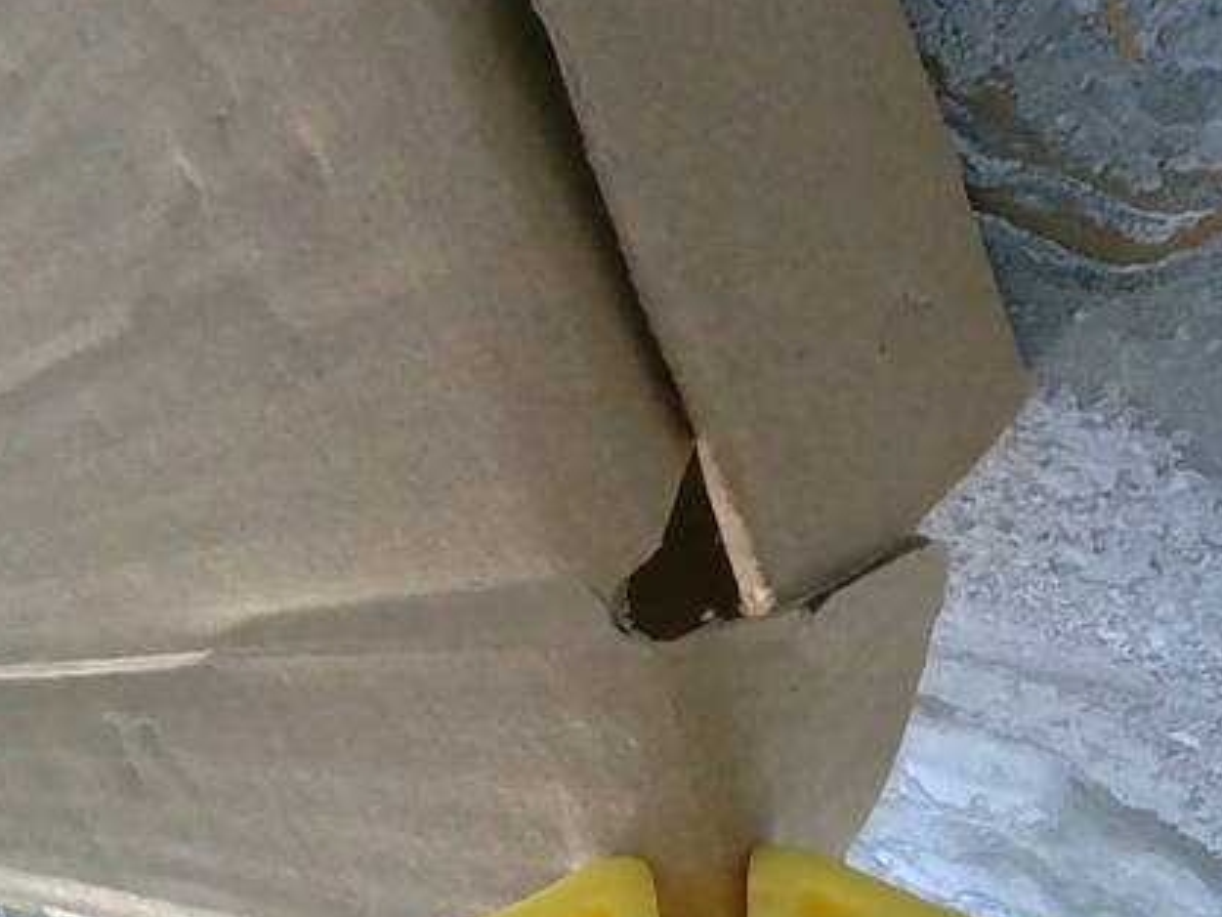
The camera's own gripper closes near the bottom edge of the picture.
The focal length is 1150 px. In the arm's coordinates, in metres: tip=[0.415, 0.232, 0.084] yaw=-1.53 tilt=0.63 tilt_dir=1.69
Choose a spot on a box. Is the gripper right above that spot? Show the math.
Box: at (382, 350)
Spot straight below the gripper: (807, 794)
Error right in the picture ≈ -0.038 m
Error up in the picture ≈ 0.039 m
Picture right, in the arm's axes = (cos(yaw), sin(yaw)) = (cos(-1.53), sin(-1.53)) = (0.041, -0.999)
Picture up, in the arm's axes = (-sin(yaw), cos(yaw)) = (0.999, 0.041)
Move = error right × picture right + error up × picture up = -0.038 × (0.041, -0.999) + 0.039 × (0.999, 0.041) = (0.037, 0.040) m
Target = tip + move = (0.415, 0.232) + (0.037, 0.040) = (0.452, 0.272) m
Distance to move = √(0.037² + 0.040²) = 0.054 m
Lined up (within 0.02 m)? 0.054 ≥ 0.02, so no
